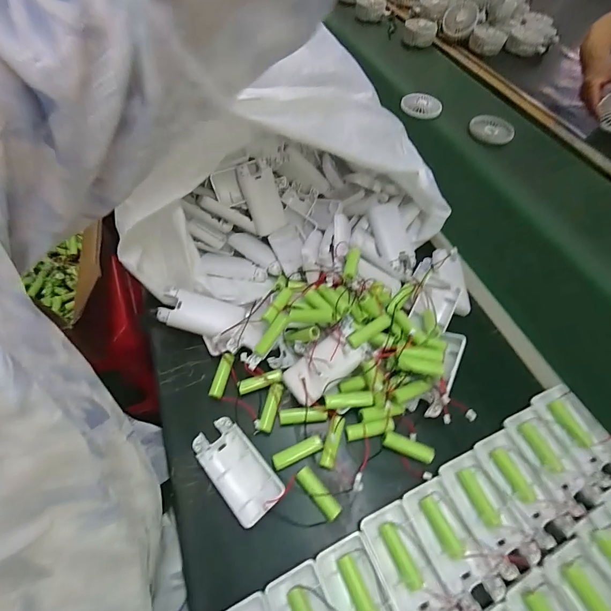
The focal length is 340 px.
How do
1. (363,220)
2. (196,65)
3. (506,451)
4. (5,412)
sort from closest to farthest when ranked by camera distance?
1. (5,412)
2. (196,65)
3. (506,451)
4. (363,220)

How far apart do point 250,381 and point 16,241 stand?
239mm

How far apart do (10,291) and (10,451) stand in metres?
0.071

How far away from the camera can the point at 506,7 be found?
935 millimetres

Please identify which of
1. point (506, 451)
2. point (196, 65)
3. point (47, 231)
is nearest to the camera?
point (47, 231)

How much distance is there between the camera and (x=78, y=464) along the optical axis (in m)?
0.158

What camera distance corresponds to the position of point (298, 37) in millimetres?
225

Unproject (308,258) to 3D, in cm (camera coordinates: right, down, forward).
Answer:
(0.3, -5.1, 37.4)

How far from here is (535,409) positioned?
0.360 meters

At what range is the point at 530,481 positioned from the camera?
1.057ft

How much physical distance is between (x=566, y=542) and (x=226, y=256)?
463mm

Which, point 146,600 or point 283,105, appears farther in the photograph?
point 283,105

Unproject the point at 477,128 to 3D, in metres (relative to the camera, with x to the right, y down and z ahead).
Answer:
(0.355, -0.366, 0.706)

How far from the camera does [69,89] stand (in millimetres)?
151

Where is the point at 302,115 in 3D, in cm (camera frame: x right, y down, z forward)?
(-0.4, -21.0, 37.8)

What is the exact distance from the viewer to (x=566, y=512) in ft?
1.020

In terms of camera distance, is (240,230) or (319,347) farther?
(240,230)

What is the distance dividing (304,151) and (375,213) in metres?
0.137

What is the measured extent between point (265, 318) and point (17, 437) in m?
0.245

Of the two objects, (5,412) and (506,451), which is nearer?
(5,412)

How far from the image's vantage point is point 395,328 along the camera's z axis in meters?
0.396

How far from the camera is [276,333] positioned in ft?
1.212

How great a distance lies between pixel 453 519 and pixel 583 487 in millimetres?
134
